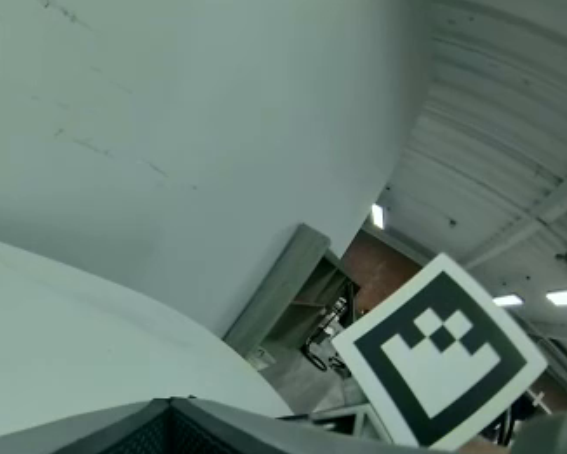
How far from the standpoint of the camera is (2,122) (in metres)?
0.20

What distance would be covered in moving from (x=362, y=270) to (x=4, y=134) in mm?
5594

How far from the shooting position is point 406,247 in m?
5.23

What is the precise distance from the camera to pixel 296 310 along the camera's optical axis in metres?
1.38

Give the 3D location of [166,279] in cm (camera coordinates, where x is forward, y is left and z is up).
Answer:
(58.9, 28.1, -12.6)

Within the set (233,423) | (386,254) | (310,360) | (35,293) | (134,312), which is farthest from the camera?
(386,254)

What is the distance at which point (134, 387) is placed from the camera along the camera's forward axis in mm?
192

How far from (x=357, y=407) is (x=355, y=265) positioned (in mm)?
5563

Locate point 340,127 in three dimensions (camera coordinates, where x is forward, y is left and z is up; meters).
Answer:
(1.018, -0.218, 0.361)

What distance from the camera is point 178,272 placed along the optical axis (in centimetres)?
61.6

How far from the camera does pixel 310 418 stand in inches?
4.11

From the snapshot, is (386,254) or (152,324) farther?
(386,254)

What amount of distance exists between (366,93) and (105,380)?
1248 millimetres

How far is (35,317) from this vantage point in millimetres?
166

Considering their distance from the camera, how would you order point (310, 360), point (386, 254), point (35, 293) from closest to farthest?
point (35, 293) < point (310, 360) < point (386, 254)

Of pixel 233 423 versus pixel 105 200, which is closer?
pixel 233 423

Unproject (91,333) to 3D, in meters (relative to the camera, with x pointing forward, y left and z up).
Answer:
(0.209, 0.196, -0.111)

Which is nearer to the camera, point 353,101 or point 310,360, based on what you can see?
point 353,101

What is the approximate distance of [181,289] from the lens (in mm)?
659

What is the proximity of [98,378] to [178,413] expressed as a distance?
0.16m

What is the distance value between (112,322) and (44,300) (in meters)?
0.09

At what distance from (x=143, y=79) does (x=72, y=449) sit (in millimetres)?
465

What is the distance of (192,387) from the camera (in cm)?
25.2
